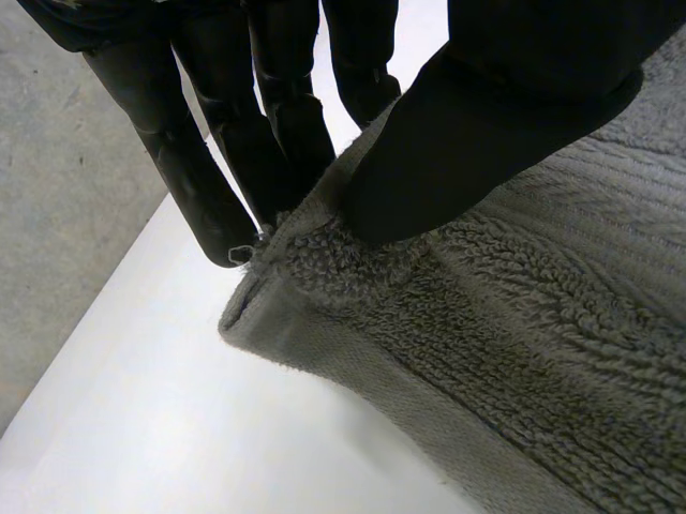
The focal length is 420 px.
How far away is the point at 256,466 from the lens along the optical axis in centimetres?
23.8

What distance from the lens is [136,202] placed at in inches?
21.00

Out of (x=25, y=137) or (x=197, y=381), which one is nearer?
(x=197, y=381)

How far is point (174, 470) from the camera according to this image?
27.7 centimetres

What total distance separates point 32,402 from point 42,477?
0.141 meters

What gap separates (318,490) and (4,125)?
49.0 cm

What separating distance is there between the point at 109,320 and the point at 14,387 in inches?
6.18

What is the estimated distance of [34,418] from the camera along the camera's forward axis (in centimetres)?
45.8

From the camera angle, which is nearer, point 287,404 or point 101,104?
point 287,404

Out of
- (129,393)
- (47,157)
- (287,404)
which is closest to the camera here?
(287,404)

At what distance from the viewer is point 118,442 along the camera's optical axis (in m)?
0.332

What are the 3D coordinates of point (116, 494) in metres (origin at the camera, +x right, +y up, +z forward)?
(-0.164, -0.168, 0.300)

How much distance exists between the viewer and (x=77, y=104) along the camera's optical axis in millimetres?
474

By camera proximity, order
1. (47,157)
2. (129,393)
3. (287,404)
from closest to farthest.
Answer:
(287,404), (129,393), (47,157)

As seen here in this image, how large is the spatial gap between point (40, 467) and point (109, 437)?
0.373 feet

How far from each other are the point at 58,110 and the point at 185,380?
355mm

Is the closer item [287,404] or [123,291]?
[287,404]

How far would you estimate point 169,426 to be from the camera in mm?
305

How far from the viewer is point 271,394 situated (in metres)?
0.265

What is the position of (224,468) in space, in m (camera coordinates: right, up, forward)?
(-0.072, -0.126, 0.252)

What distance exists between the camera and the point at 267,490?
22.5 cm

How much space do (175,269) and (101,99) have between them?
23.2cm

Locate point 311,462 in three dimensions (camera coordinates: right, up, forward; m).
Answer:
(-0.017, -0.105, 0.219)
